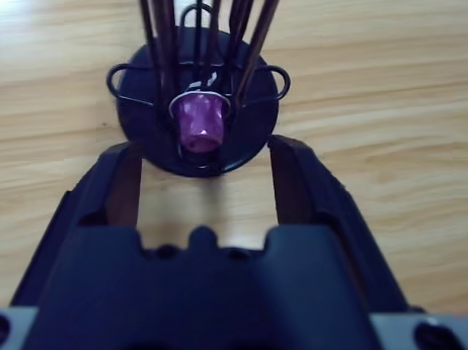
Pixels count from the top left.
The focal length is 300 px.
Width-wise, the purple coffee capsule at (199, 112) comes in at 26 mm.
